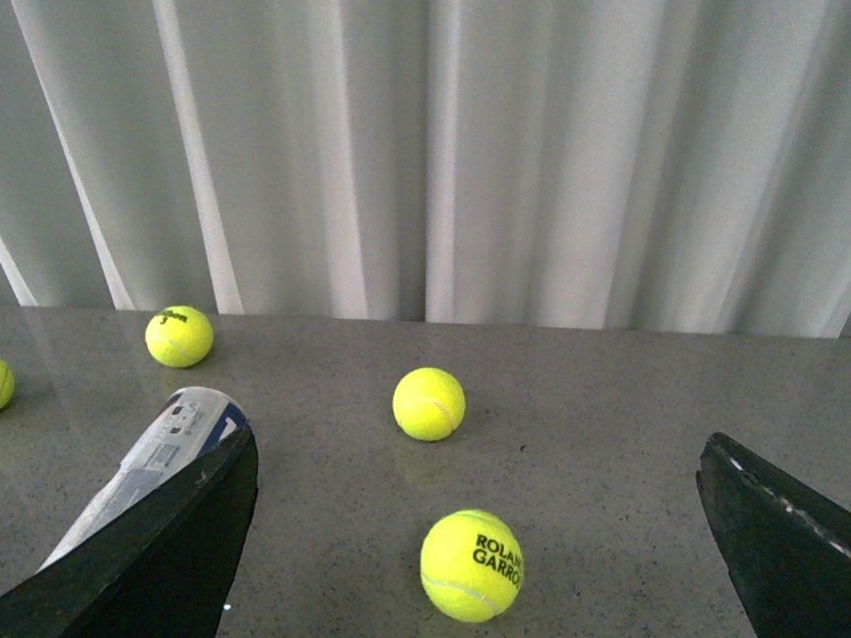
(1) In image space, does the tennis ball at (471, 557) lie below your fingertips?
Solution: Yes.
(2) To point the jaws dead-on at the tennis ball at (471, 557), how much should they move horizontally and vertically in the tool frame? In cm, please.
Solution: The gripper should go 1.9 cm to the right and 21.6 cm down.
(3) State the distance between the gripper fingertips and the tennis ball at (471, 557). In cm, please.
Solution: About 25.5 cm.
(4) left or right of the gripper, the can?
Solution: Left for the can.
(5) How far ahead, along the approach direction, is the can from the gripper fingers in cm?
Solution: 24.9 cm in the pointing direction.
